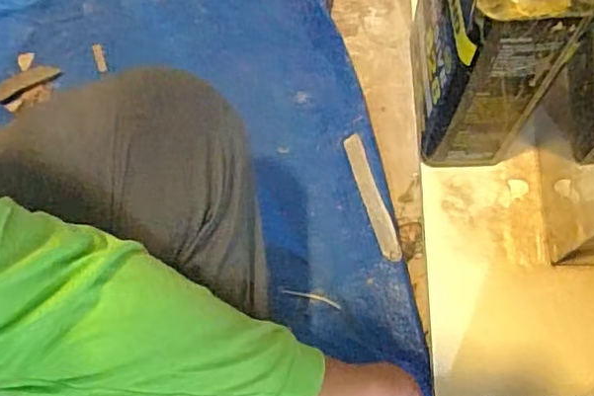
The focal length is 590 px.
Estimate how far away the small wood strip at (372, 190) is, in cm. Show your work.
Endpoints: (348, 136), (396, 262)
Actual span ≈ 16.2 cm
Apparent span = √((396 - 348)² + (262 - 136)²) = 135 px
Depth = focal length · actual span / apparent span = 590 · 16.2 / 135 = 70.8 cm
